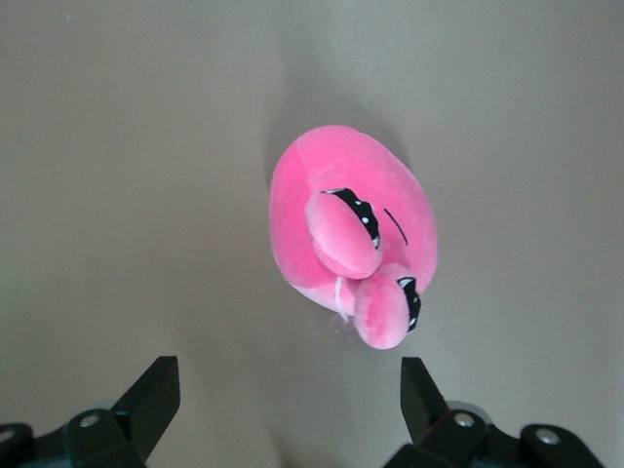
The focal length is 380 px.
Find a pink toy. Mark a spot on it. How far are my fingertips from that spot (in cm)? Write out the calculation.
Where the fingertips would meet: at (290, 381), depth: about 16.4 cm
Pink toy: at (354, 241), depth: about 22.2 cm
Forward = object depth - fingertip depth = 22.2 - 16.4 = 5.8 cm
Right of the fingertips: about 3.4 cm
Down from the fingertips: about -6.0 cm
Straight-line distance = sqrt(forward^2 + right^2 + down^2) = sqrt(5.8^2 + 3.4^2 + (-6.0)^2) = 9.0 cm
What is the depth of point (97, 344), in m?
0.494
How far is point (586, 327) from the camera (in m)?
0.418
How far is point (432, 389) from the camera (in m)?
0.123
